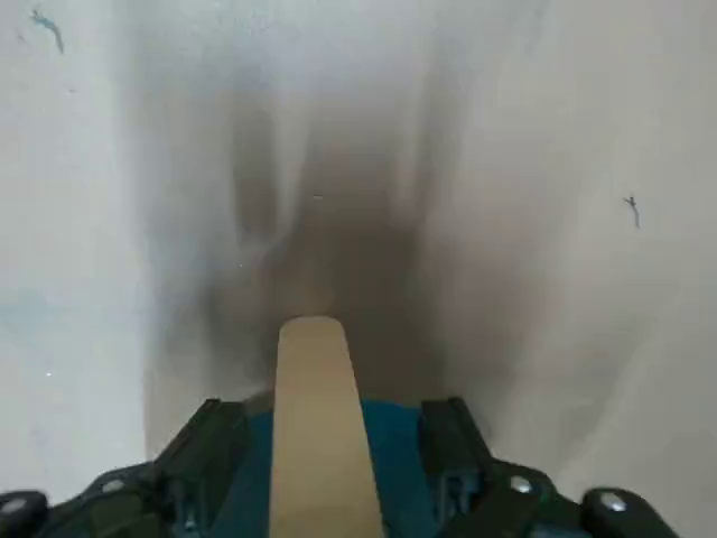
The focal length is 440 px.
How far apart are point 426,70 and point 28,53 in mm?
145

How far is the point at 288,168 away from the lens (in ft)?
0.61

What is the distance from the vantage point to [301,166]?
0.609ft

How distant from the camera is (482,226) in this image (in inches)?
8.47

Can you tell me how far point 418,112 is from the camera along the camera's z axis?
18.4 cm

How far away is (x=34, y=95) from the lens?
0.515ft

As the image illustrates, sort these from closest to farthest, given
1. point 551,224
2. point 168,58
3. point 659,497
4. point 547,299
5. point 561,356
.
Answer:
point 168,58
point 551,224
point 547,299
point 561,356
point 659,497

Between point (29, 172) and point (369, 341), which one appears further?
point (369, 341)

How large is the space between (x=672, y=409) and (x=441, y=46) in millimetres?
306

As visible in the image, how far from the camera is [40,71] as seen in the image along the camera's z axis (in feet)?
0.51

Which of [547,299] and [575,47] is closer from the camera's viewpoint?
[575,47]

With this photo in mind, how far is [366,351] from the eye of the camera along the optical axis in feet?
0.79

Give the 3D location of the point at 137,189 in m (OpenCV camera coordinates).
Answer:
(-0.093, -0.035, 0.179)

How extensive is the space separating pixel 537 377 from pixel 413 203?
148mm

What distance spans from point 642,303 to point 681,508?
25.5 cm

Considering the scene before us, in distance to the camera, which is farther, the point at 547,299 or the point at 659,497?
the point at 659,497

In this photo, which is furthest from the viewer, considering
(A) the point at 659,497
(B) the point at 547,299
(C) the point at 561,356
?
(A) the point at 659,497

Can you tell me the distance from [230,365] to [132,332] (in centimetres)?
5.0

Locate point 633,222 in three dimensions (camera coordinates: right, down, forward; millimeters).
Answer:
(145, -27, 229)

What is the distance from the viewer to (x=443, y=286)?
0.23m

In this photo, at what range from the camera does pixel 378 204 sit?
0.657 feet

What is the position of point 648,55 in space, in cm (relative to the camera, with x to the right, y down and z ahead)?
(12.5, -9.6, 18.8)

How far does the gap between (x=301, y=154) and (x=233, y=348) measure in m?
0.11
